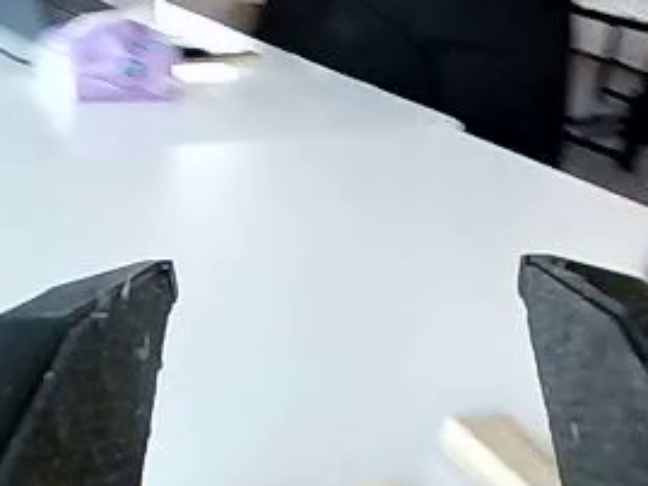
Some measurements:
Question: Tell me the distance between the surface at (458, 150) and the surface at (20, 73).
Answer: 484 millimeters.

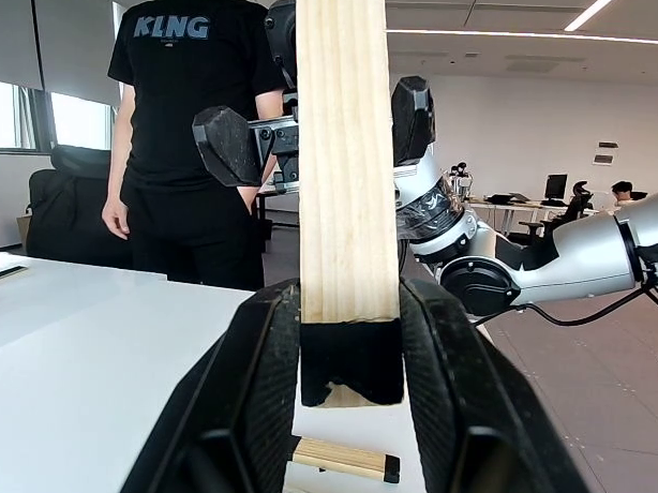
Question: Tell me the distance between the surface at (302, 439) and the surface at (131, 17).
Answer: 1090 millimeters.

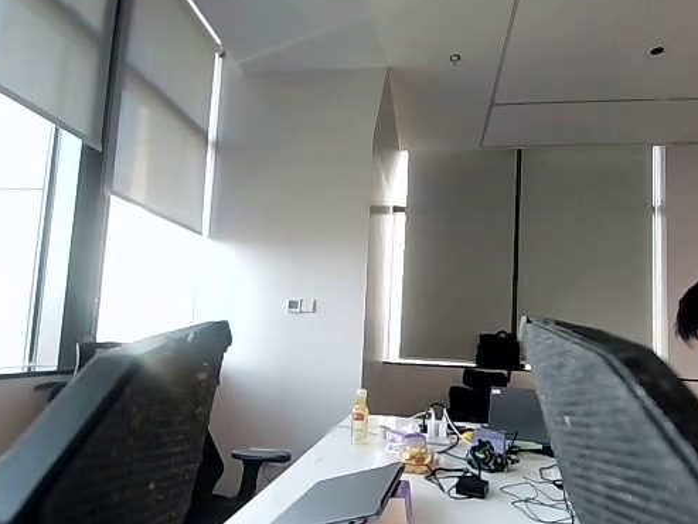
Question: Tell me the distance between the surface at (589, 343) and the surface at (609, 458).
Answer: 18 millimeters.

